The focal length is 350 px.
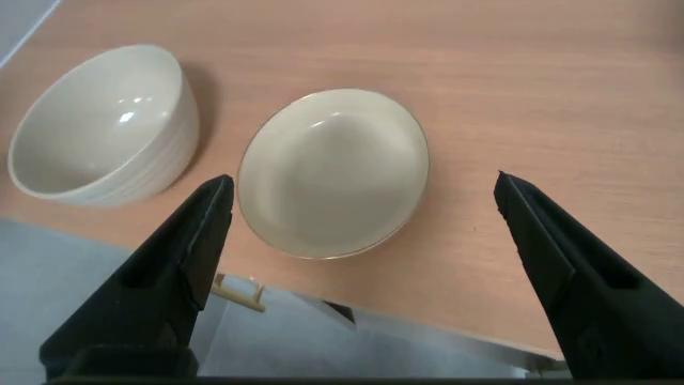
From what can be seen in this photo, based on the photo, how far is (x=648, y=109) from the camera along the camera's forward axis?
25.3cm

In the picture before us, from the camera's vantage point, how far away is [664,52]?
10.93 inches

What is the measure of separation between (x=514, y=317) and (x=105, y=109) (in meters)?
0.377

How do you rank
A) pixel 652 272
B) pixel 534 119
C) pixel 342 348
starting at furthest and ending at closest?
pixel 342 348
pixel 534 119
pixel 652 272

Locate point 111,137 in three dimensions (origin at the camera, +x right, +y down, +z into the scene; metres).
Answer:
(-0.220, -0.053, 0.332)

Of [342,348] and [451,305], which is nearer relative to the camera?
[451,305]

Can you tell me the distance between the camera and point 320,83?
33.8cm

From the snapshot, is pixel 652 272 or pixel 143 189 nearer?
pixel 652 272

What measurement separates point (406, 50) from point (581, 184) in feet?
0.643

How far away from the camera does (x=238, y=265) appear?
0.825 feet

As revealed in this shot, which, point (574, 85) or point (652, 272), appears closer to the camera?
point (652, 272)

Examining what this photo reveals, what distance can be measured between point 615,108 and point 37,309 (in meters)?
0.820

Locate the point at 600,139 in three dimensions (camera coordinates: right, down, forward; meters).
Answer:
(0.184, -0.038, 0.248)

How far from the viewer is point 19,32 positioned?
49.7 cm

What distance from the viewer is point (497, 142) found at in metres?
0.263

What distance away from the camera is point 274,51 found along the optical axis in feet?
1.252

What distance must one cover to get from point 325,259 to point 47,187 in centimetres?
22.2

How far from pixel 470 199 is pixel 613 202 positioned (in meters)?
0.087

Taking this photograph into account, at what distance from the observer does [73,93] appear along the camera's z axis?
1.009ft

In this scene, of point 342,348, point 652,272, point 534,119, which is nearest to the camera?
point 652,272

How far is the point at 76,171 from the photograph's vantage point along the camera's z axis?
0.301 m

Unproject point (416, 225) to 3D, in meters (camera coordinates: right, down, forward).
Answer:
(0.051, 0.022, 0.241)

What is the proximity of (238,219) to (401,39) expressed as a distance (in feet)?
0.779
